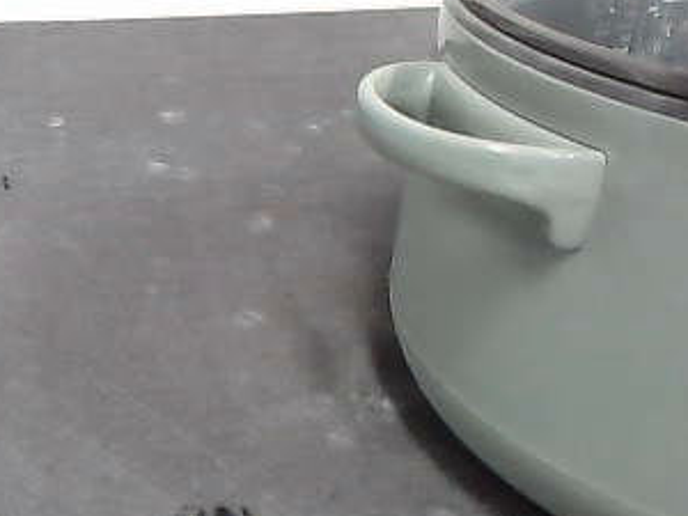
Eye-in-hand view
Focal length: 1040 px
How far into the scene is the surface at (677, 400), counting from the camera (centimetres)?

Approx. 25.4 cm

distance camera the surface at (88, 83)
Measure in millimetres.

Approx. 626 mm

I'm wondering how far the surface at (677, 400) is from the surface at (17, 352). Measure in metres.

Approx. 0.229 m

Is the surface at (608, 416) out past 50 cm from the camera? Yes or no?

No

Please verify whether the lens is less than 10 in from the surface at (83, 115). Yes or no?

No

